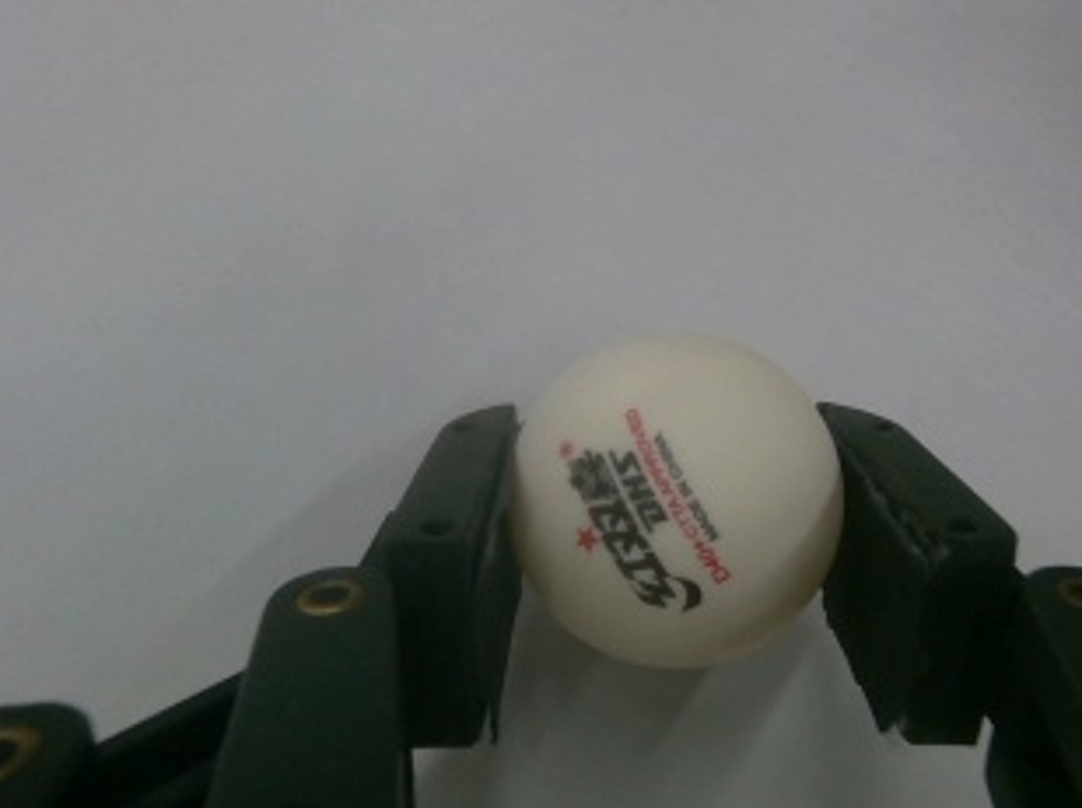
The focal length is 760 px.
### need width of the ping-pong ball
3 centimeters

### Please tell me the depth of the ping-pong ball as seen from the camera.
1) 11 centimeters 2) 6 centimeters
2

